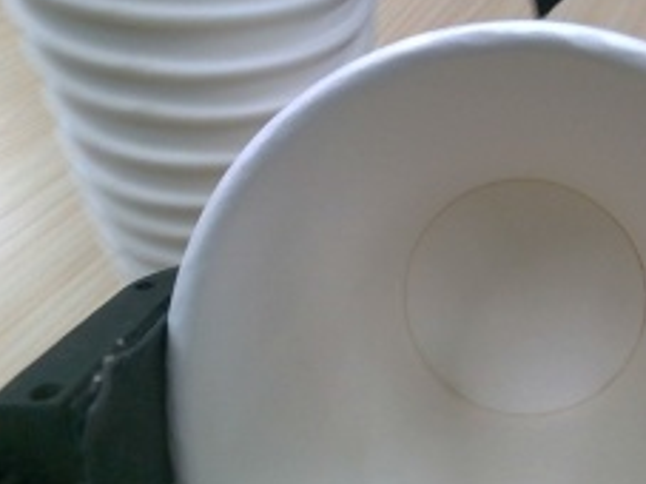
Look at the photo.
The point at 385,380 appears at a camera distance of 10.0 cm.
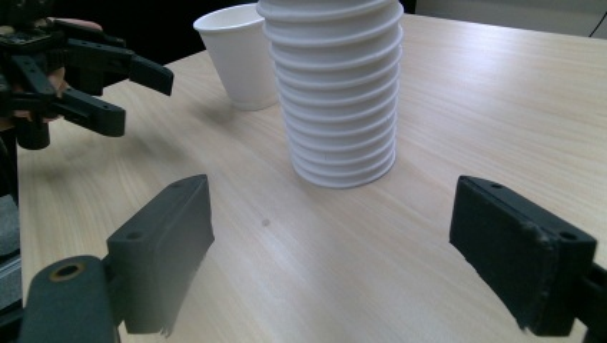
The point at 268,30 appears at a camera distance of 18.4 cm.
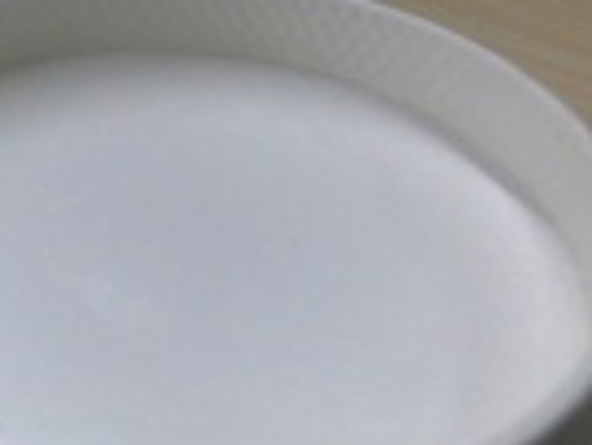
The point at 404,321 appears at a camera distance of 7.0 cm.
